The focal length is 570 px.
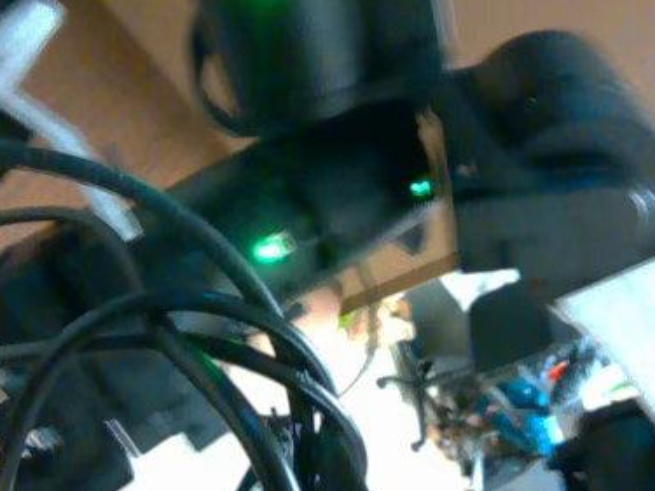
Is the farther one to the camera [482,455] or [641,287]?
[482,455]

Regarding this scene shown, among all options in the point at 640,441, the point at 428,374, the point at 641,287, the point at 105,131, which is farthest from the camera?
the point at 428,374

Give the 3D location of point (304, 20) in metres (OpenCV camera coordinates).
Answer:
(-0.006, -0.059, 0.148)

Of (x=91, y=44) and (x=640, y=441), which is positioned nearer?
(x=640, y=441)

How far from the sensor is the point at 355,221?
0.181m

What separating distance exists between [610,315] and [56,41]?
0.680 meters

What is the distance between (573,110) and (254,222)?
0.309 feet

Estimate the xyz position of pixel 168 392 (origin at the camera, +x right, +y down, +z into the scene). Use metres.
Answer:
(-0.041, 0.038, 0.143)

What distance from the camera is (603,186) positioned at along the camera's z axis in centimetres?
15.6

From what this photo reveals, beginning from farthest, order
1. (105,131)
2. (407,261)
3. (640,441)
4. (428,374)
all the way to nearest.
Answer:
1. (428,374)
2. (407,261)
3. (105,131)
4. (640,441)

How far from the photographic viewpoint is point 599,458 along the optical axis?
12.80 inches

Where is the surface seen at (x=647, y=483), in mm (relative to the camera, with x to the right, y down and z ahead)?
(171, 127, 301)

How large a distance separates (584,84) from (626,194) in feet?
0.111

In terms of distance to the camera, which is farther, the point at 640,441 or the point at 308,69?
the point at 640,441

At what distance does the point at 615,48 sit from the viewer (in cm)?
67.6

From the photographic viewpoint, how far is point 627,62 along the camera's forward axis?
682mm

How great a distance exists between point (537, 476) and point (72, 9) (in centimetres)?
72.7

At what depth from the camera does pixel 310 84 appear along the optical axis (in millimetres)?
159

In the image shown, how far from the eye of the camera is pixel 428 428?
301.5cm

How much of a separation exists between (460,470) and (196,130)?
282.2cm

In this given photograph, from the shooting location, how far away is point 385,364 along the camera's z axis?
294.6 cm

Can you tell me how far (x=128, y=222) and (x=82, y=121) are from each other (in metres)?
0.550

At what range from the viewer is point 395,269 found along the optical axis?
0.961 meters
